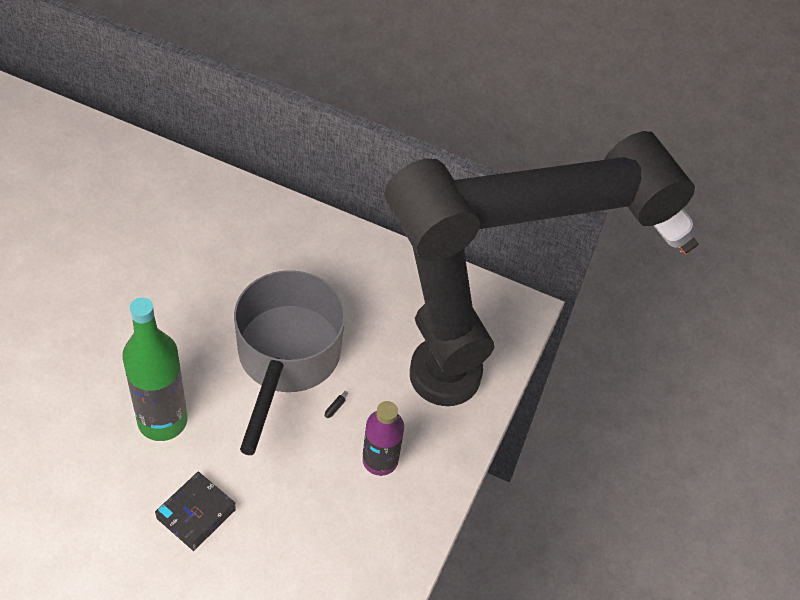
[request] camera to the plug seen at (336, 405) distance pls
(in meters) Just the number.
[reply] 1.74
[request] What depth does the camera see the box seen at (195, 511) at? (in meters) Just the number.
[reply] 1.61
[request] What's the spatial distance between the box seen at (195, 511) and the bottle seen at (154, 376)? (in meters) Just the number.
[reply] 0.21
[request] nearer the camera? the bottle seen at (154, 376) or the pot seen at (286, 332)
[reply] bottle
